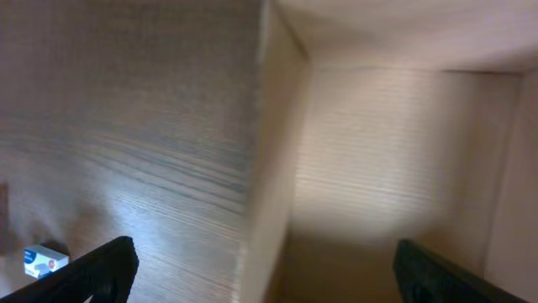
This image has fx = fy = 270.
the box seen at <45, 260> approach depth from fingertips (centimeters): 14
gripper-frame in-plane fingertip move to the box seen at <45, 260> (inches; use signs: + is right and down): (-9, 6)
